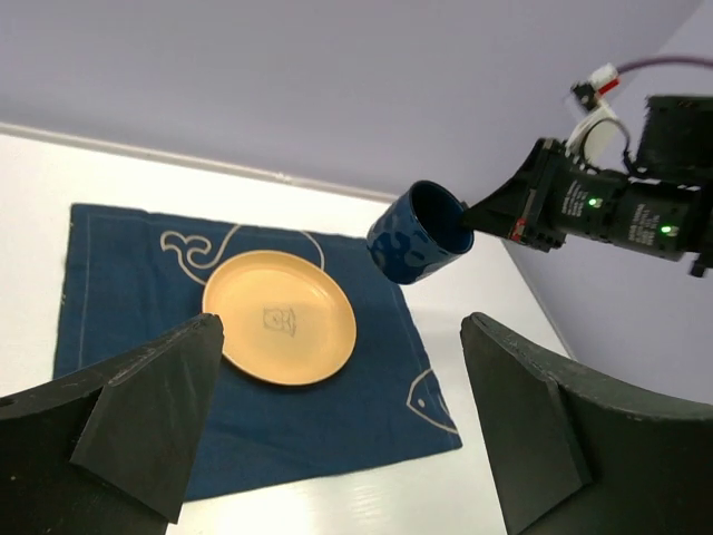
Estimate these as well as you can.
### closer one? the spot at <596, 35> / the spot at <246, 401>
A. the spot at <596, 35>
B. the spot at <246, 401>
B

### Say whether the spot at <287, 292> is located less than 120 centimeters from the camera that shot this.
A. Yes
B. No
A

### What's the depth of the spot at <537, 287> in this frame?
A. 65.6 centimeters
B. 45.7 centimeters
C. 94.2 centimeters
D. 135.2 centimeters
C

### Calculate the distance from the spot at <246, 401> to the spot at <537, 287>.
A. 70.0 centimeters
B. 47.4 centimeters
A

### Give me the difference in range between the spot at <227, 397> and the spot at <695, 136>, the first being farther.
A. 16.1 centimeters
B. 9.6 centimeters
A

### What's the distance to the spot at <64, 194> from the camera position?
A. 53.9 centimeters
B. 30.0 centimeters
A

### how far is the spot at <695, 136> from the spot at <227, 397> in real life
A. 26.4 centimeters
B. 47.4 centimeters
B

